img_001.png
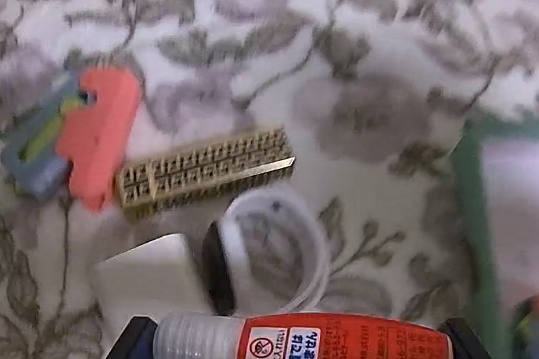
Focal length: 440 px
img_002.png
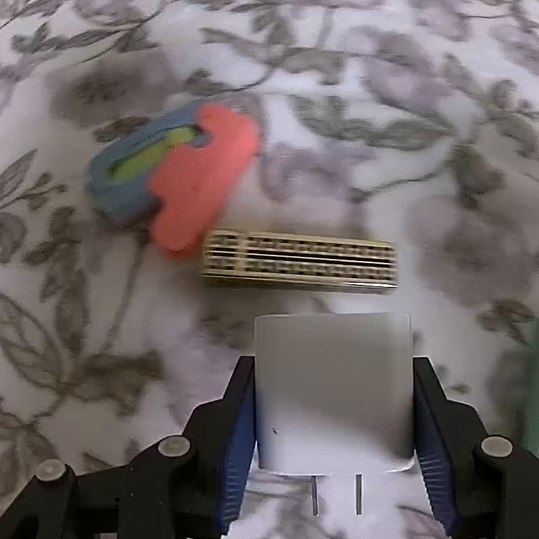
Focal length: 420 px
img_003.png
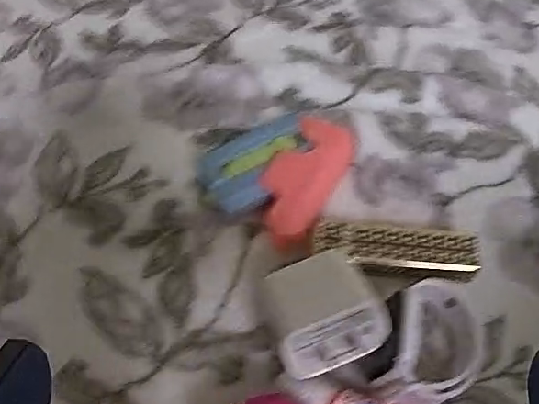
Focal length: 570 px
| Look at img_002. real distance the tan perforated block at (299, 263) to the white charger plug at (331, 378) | 74 mm |
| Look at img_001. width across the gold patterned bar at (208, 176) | 26 mm |
